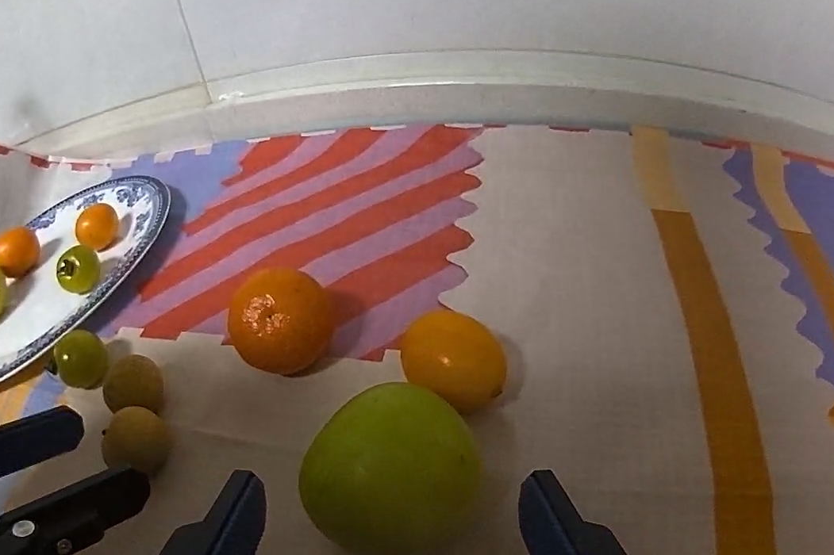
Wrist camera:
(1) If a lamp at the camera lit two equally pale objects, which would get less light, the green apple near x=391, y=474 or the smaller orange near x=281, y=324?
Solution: the smaller orange
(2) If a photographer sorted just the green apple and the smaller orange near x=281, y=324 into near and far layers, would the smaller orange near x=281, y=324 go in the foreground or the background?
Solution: the background
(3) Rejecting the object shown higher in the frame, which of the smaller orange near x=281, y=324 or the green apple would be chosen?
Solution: the green apple
